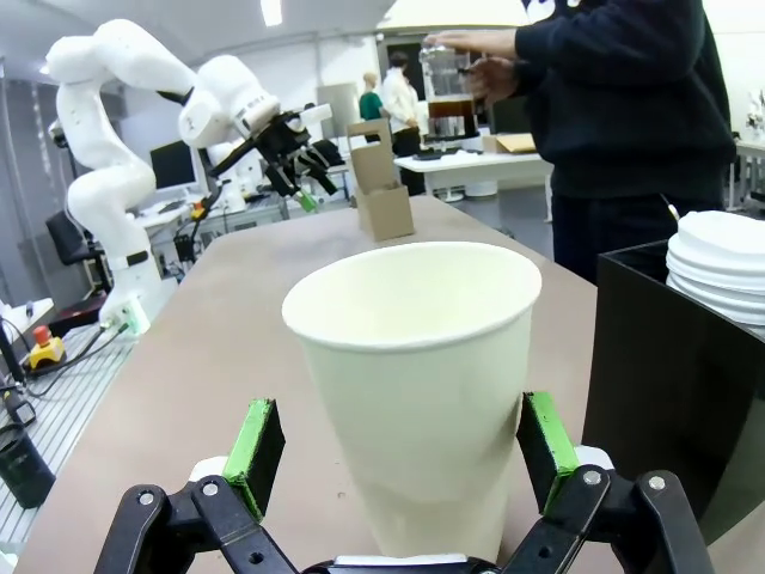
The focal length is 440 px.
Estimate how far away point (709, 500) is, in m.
0.136
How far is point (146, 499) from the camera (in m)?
0.085
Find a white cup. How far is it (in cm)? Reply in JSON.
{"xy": [418, 360], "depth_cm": 10.9}
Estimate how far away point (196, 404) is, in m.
0.387
